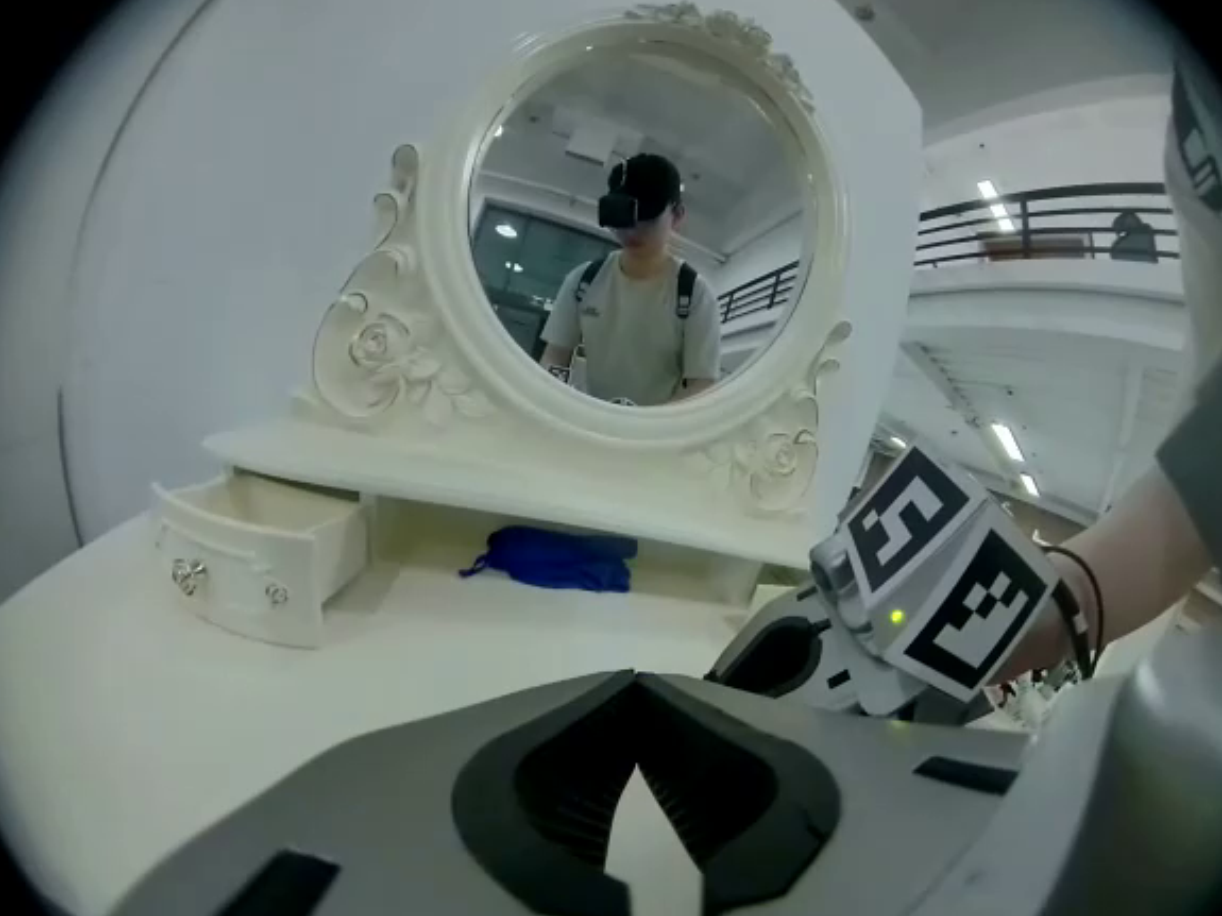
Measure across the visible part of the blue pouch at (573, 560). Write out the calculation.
Physical span ≈ 15.3 cm
Edge pixels: (485, 551), (627, 566)
Apparent span = √((627 - 485)² + (566 - 551)²) = 143 px
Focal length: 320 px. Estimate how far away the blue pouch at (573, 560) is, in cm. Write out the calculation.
Distance from the camera = focal length · physical span / apparent span = 320 · 15.3 / 143 = 34.2 cm
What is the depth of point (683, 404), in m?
0.366
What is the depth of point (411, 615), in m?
0.207
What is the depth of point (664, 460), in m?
0.390
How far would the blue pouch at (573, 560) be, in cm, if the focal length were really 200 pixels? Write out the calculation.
Distance from the camera = focal length · physical span / apparent span = 200 · 15.3 / 143 = 21.4 cm
